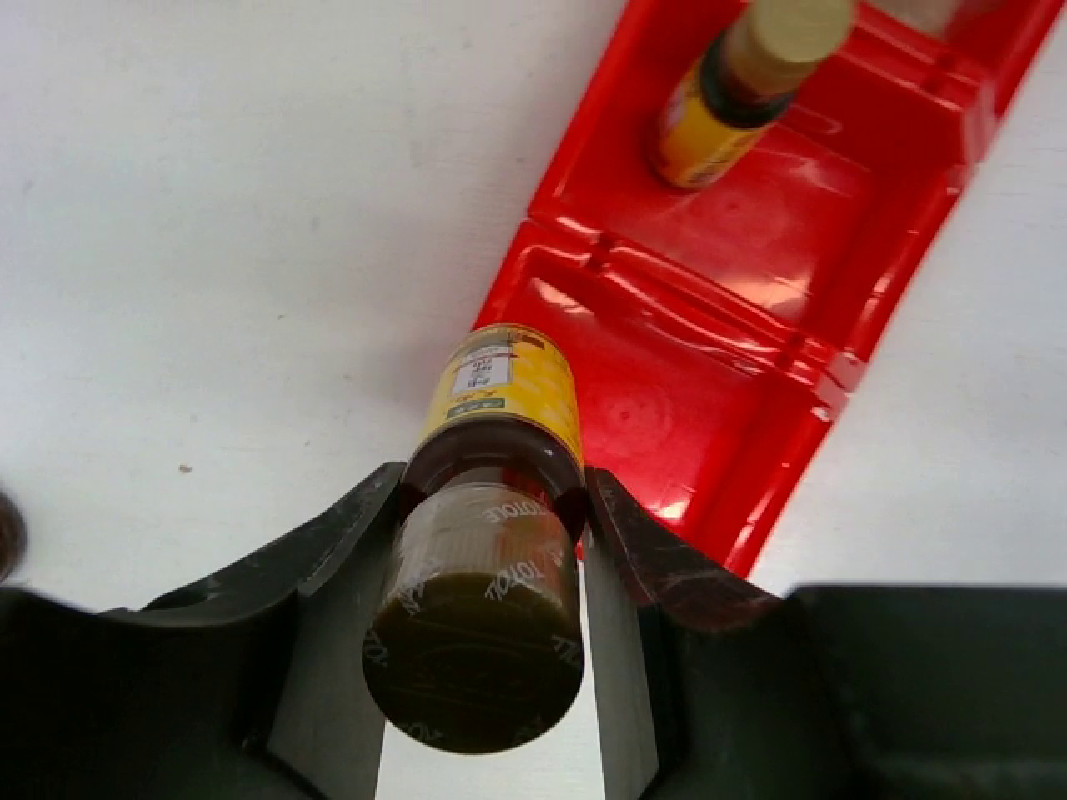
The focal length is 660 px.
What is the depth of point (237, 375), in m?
0.356
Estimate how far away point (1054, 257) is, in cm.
34.1
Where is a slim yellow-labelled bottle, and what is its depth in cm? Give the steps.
Pixel: (739, 87)
Opposite edges: (711, 47), (783, 112)
Size in pixels = sqrt((783 - 711)^2 + (112 - 47)^2) = 97 px
Real size: about 3.3 cm
Distance from the camera = focal length * real size / size in pixels = 660 * 3.3 / 97 = 22.5 cm
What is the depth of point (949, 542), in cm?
36.2
